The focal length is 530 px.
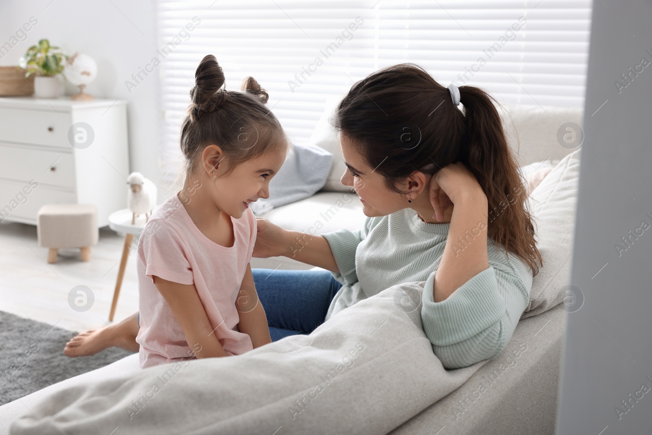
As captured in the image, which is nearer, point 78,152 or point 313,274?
point 313,274

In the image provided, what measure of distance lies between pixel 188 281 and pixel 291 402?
1.80ft

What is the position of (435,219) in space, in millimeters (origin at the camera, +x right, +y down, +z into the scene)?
(219, 5, 1065)

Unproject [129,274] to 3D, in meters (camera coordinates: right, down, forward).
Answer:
(-1.06, 0.31, 2.87)

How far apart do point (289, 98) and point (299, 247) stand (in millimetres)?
2196

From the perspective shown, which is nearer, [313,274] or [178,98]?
[313,274]

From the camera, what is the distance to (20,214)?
136 inches

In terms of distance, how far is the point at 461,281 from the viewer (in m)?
0.80

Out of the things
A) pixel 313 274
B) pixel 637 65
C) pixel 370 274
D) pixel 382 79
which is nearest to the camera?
pixel 637 65

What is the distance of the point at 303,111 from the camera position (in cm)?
330

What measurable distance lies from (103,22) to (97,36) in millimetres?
102

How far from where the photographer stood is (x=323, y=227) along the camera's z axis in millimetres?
2217

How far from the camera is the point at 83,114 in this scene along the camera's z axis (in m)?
3.22

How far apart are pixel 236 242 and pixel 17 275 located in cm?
217

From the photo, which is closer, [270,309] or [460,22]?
[270,309]

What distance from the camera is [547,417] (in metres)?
0.77

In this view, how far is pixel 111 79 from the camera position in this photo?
361 centimetres

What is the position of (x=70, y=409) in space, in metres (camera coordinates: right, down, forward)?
(-0.24, 0.18, 0.50)

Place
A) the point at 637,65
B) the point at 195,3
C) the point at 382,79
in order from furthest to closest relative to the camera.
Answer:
the point at 195,3 → the point at 382,79 → the point at 637,65

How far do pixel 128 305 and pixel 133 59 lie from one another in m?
1.82

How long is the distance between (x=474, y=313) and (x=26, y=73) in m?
3.64

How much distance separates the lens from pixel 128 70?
11.6ft

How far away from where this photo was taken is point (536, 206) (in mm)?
1248
